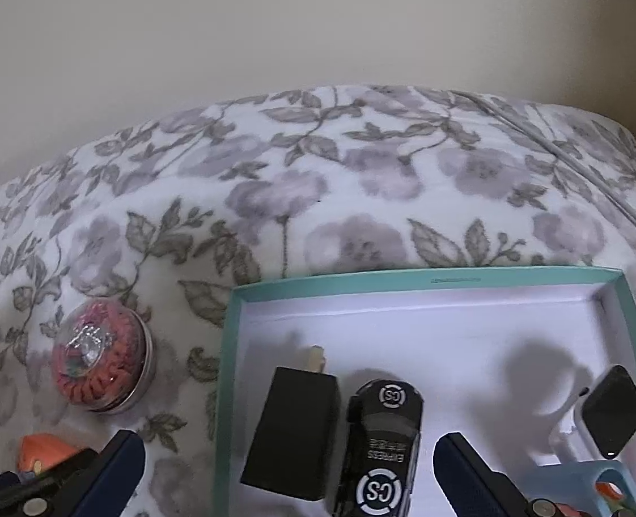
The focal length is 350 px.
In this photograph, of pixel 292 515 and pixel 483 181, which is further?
pixel 483 181

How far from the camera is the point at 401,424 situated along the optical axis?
5.20 inches

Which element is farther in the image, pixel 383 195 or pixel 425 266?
pixel 383 195

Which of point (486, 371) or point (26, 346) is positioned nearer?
point (486, 371)

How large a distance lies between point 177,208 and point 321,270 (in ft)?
0.423

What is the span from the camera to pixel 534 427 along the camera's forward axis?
139 mm

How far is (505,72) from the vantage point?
30.3 cm

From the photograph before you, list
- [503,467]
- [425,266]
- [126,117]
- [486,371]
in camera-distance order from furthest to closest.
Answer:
[126,117] → [425,266] → [486,371] → [503,467]

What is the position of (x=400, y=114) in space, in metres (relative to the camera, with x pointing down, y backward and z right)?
(-0.131, -0.288, 0.074)

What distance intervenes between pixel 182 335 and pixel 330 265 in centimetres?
9.9

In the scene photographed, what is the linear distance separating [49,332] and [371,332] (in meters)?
0.242

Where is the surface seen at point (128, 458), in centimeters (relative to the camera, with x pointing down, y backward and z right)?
(5.6, -7.9, -5.5)

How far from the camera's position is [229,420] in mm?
144

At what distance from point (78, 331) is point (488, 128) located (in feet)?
1.156

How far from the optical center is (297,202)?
240 mm

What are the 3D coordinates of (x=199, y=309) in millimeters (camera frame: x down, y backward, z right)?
(30, -204, -72)

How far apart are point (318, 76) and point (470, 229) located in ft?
0.746

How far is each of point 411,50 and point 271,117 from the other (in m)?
0.160

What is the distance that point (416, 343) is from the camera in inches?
6.81

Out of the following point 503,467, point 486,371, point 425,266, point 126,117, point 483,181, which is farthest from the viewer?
point 126,117

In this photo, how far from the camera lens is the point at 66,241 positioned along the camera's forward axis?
252 mm

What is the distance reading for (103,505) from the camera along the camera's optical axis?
59mm

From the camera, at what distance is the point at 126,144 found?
33.6 centimetres
